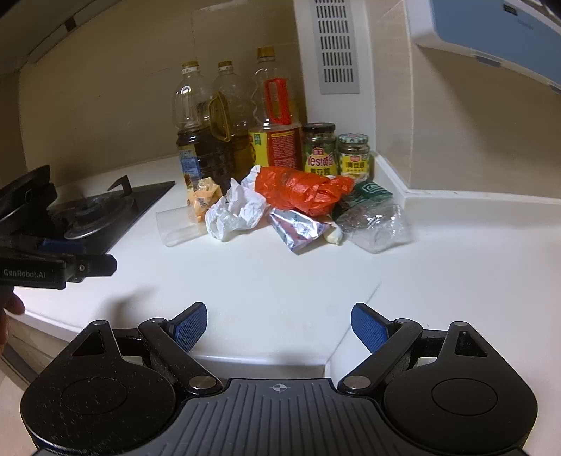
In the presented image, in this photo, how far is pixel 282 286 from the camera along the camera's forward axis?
0.286 meters

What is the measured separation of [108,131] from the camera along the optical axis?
0.702 metres

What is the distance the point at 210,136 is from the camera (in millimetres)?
448

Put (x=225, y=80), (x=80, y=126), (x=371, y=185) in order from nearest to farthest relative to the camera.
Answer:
(x=371, y=185) < (x=225, y=80) < (x=80, y=126)

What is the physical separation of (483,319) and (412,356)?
20.7 cm

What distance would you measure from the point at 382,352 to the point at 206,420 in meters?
0.052

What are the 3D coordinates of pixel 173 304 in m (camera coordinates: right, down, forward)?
(-0.123, 0.087, 0.276)

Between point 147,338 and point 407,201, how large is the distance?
1.134 feet

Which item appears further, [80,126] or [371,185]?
[80,126]

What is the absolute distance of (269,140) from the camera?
0.482 m

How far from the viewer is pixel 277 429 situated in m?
0.039

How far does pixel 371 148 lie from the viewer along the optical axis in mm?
524

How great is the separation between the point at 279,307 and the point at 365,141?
35.3 cm

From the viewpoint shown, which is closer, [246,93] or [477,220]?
[477,220]

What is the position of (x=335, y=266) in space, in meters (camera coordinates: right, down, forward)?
(0.065, 0.045, 0.304)

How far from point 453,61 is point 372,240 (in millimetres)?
270

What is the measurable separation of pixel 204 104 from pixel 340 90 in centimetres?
26.6

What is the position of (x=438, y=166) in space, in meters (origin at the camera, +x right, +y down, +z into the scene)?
(0.220, -0.087, 0.312)

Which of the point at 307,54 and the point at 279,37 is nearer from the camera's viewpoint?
the point at 307,54

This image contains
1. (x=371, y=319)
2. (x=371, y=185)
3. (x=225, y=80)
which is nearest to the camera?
(x=371, y=319)

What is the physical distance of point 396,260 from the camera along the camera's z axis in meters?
0.299

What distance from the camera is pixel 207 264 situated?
1.104 feet

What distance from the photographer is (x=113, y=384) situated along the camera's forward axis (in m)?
0.045
